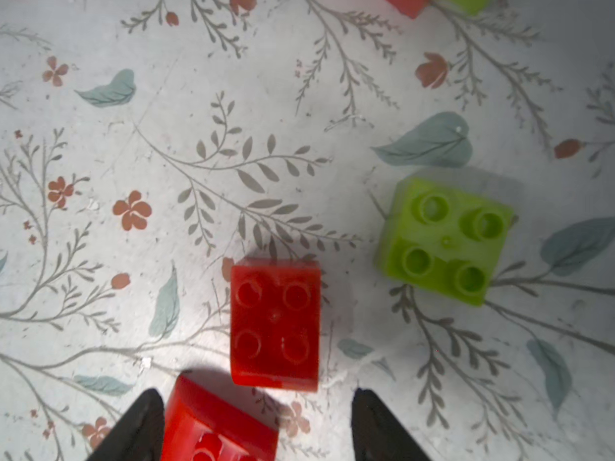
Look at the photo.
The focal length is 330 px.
[request] In the tool frame, what's the up-or-down component of the offset to the red curved lego brick at pixel 217,453 from the tool axis, in millimetres? A rough figure will do.
[reply] In the end effector frame, the vertical misalignment between the approach axis and the red curved lego brick at pixel 217,453 is 36 millimeters down.
[request] In the tool frame, what's the up-or-down component of the offset to the red square brick at pixel 275,324 from the tool axis, in millimetres? A rough figure will do.
[reply] In the end effector frame, the vertical misalignment between the approach axis and the red square brick at pixel 275,324 is 5 millimeters up.
[request] How far to the side of the end effector does the red square brick at pixel 275,324 lie, in millimetres? A rough figure will do.
[reply] The left-right offset of the red square brick at pixel 275,324 with respect to the end effector is 4 millimeters right.
[request] Say whether the arm needs to shift left or right to align with the red curved lego brick at pixel 217,453.
[reply] Aligning the TCP with the red curved lego brick at pixel 217,453 requires a shift to the left.
[request] Tell me how much farther the gripper must advance to line up with the red square brick at pixel 275,324. Report lengths in millimetres. A rough figure will do.
[reply] To be level with the red square brick at pixel 275,324, the gripper must still advance 26 millimeters.
[request] How far away along the pointing direction is the red curved lego brick at pixel 217,453 from the gripper fingertips, in millimetres? A rough figure will do.
[reply] Along where the gripper points, the separation between its tips and the red curved lego brick at pixel 217,453 is 10 millimeters.
